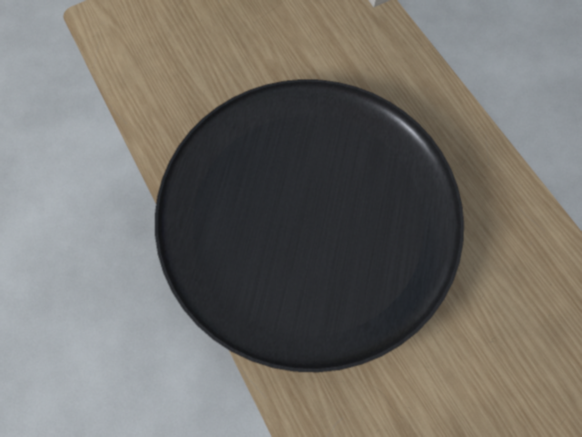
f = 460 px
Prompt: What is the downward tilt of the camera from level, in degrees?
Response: 71 deg

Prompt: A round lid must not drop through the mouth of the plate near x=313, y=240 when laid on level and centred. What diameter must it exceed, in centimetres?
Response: 18.8cm

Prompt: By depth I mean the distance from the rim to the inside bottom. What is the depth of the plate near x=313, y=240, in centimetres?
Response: 1.4cm

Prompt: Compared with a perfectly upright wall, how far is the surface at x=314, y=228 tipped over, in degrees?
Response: 90 deg

